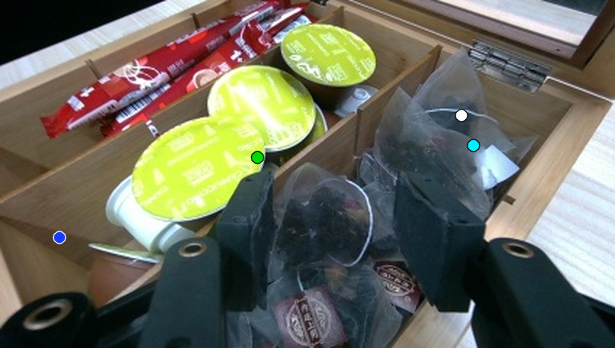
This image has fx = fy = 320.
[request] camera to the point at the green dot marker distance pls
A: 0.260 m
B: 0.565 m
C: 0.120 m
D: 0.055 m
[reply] C
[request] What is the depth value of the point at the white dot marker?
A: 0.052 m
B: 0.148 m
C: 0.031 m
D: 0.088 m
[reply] B
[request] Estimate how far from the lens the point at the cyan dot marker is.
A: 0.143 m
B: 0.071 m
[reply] A
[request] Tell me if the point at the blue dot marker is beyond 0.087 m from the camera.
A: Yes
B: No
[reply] A
